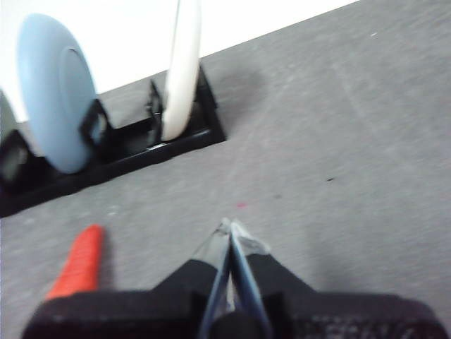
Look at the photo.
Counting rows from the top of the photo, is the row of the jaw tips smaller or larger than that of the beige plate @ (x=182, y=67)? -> Larger
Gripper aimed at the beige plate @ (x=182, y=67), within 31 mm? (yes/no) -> No
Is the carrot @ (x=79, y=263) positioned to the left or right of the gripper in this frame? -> left
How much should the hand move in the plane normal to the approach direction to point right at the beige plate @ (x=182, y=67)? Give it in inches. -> left by 2 and up by 2
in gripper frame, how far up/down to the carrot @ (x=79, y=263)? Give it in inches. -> down by 5
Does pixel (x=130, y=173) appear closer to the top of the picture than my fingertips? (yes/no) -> Yes
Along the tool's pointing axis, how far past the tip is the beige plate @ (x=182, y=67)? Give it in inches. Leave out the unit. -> 9
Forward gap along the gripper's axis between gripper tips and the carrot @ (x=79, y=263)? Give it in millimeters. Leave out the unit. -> 129
